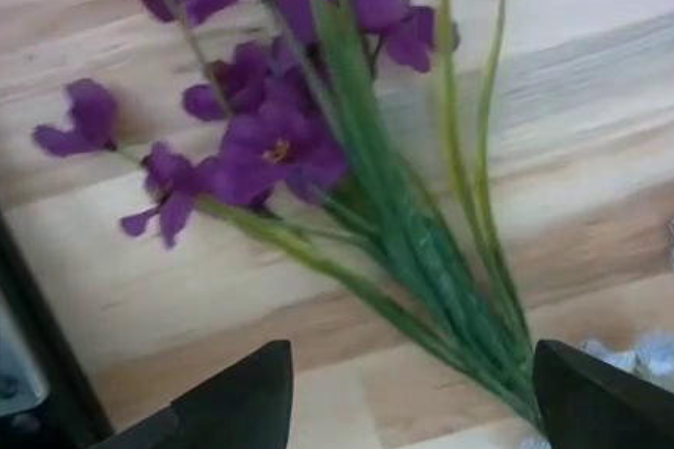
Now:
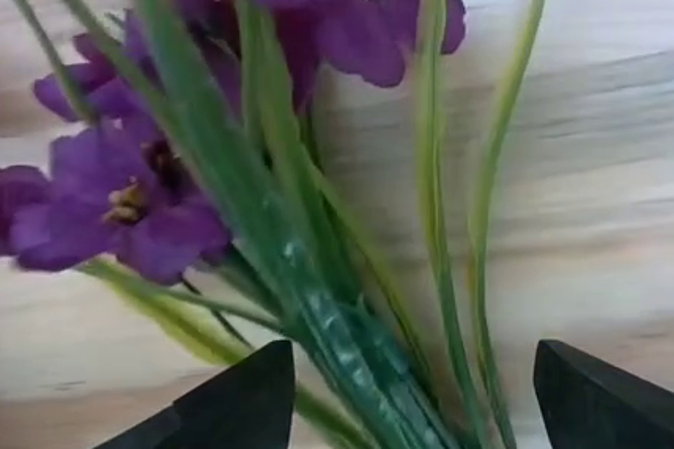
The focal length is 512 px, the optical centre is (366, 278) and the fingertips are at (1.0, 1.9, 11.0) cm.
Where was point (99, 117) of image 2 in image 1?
[244, 110]
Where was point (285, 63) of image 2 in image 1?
[367, 65]
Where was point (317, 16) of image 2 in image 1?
[383, 34]
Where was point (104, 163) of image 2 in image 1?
[260, 132]
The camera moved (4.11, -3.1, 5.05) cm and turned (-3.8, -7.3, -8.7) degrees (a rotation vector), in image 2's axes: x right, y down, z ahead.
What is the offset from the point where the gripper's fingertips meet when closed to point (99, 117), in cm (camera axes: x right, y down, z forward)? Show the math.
Same point in image 1: (244, 110)
Lens distortion: small
Corrected for the turn = (244, 110) rotated by (3.8, 7.3, 8.7) degrees = (338, 63)
Shift in x = 338 − 99 = 239 px
Pixels from centre = 338 − 366 = -28 px
Depth = (focal length × move right − pixels from centre × move ahead) / shift = (512 × 4.11 − (-28) × 5.05) / 239 = (2104.32 − (-141.4)) / 239 = 2245.72 / 239 = 9.4 cm
Right of the camera = (x − centre x) × depth / focal length = (99 − 366) × 9.4 / 512 = -4.9 cm
Down from the camera = (y − centre y) × depth / focal length = (117 − 278) × 9.4 / 512 = -3.0 cm
Offset = (right, down, depth) − fingertips = (-4.9, -3.0, 9.4) − (1.0, 1.9, 11.0) = (-5.9, -4.9, -1.6) cm
Would closing now pinch that exact spot? no
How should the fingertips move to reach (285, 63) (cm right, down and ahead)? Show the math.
Same point in image 1: (367, 65)
Lens distortion: small
Corrected for the turn = (367, 65) rotated by (3.8, 7.3, 8.7) degrees = (470, 29)
Shift in x = 470 − 285 = 185 px
Pixels from centre = 470 − 366 = 104 px
Depth = (focal length × move right − pixels from centre × move ahead) / shift = (512 × 4.11 − 104 × 5.05) / 185 = (2104.32 − 525.2) / 185 = 1579.12 / 185 = 8.5 cm
Right of the camera = (x − centre x) × depth / focal length = (285 − 366) × 8.5 / 512 = -1.3 cm
Down from the camera = (y − centre y) × depth / focal length = (63 − 278) × 8.5 / 512 = -3.6 cm
Offset = (right, down, depth) − fingertips = (-1.3, -3.6, 8.5) − (1.0, 1.9, 11.0) = (-2.3, -5.5, -2.5) cm
Would closing now pinch that exact spot? no
